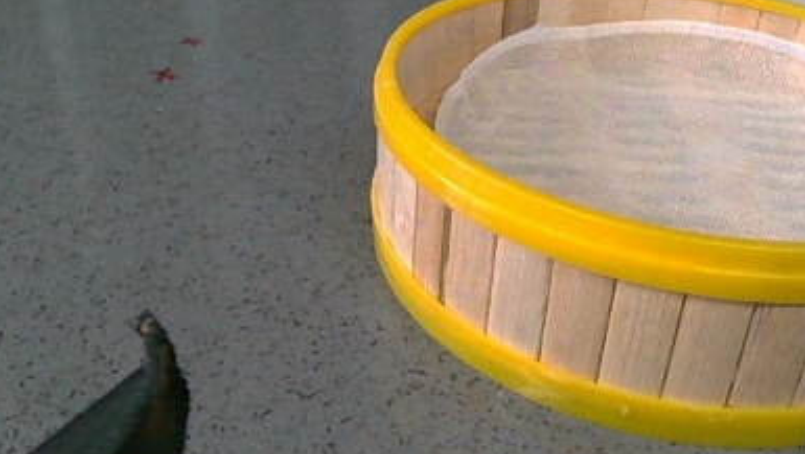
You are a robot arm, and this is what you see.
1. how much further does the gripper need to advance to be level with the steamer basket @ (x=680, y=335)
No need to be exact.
Around 0.09 m forward.
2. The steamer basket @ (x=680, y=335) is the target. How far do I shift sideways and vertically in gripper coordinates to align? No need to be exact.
You'd move 0.05 m right and 0.07 m down.
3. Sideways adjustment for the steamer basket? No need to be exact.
It comes to 0.05 m right.
